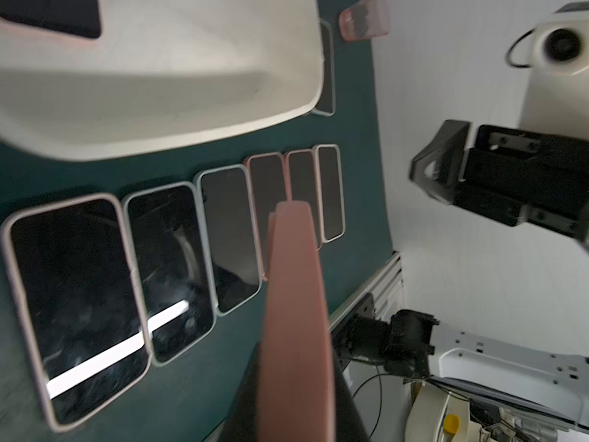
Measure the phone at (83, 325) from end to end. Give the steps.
True span ≈ 15.6 cm
Edges: (55, 202), (102, 407)
Apparent span = √((102 - 55)² + (407 - 202)²) = 210 px
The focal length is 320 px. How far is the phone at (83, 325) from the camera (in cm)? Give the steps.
Distance = focal length · true span / apparent span = 320 · 15.6 / 210 = 23.8 cm
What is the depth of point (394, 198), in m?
0.82
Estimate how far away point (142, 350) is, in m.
0.28
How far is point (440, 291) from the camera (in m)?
0.79
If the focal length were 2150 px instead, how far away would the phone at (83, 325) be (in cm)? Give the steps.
Distance = focal length · true span / apparent span = 2150 · 15.6 / 210 = 159.7 cm
